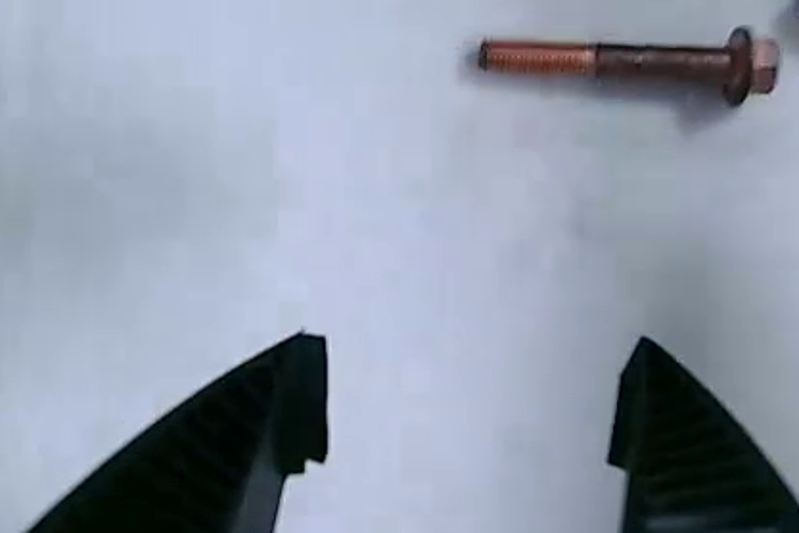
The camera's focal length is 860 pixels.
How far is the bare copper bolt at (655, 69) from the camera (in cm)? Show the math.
True size: about 6.0 cm
Edge pixels: (536, 75), (779, 64)
Size in pixels = sqrt((779 - 536)^2 + (75 - 64)^2) = 243 px
Depth = focal length * true size / size in pixels = 860 * 6.0 / 243 = 21.2 cm
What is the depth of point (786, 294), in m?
0.23
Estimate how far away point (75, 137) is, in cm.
23.6
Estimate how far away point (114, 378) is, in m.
0.23
